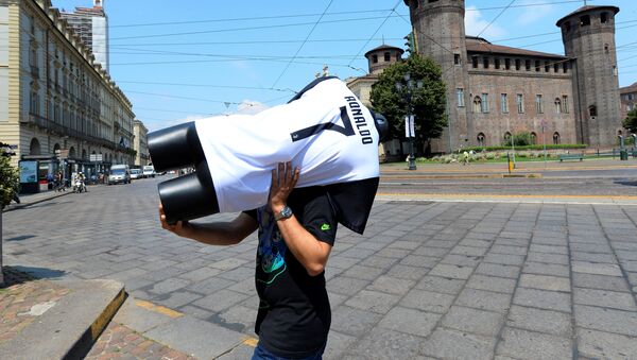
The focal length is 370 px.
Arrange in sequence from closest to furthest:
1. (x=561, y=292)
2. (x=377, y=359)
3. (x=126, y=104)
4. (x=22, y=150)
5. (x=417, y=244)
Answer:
(x=377, y=359), (x=561, y=292), (x=417, y=244), (x=22, y=150), (x=126, y=104)

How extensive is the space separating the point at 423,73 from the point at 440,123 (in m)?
6.02

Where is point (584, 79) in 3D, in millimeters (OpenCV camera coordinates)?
(38389, -14559, 53688)

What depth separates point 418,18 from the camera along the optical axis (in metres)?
47.6

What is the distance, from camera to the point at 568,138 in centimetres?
5672

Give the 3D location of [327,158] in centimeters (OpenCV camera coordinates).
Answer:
(3, -6, 110)

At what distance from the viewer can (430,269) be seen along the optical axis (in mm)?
4254

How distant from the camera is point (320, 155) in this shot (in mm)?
1103

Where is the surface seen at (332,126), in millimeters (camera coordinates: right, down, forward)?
(44, -161, 1129)

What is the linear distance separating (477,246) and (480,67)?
55093mm

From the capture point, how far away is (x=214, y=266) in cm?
477

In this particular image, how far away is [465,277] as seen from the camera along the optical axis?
3920 mm

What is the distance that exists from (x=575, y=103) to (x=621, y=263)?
64.9 metres

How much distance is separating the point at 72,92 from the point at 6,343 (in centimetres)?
4771

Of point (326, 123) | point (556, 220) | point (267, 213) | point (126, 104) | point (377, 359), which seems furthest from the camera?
point (126, 104)

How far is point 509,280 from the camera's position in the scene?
3.76 m

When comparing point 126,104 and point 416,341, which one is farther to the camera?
point 126,104

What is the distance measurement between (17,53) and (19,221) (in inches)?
986

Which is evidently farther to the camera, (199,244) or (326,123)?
(199,244)

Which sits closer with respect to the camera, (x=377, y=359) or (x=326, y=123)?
(x=326, y=123)

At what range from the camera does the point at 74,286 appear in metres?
3.78

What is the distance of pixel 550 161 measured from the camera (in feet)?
101

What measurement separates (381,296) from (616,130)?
6345cm
